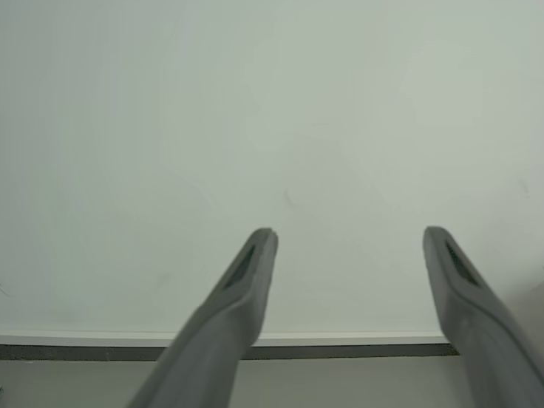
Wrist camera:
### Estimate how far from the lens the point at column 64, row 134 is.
22.2 inches

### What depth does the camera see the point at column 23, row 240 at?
25.1 inches

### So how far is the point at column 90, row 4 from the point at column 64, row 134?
7.1 inches

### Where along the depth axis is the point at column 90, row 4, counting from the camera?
19.3 inches

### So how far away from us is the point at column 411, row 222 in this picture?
24.6 inches

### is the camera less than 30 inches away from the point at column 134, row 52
yes

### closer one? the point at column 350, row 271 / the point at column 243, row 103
the point at column 243, row 103

